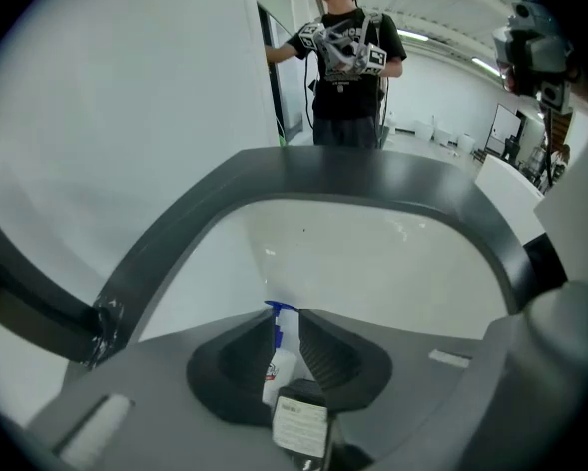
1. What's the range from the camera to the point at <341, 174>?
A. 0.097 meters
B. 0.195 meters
B.
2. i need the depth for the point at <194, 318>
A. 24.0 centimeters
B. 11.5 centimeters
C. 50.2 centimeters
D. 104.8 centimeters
B.
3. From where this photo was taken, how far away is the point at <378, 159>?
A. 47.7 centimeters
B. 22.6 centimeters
B.
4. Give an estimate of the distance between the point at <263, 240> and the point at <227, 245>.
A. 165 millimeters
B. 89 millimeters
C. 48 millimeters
C.
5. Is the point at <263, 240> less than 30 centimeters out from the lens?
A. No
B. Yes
B.
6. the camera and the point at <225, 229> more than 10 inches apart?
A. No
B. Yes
A.
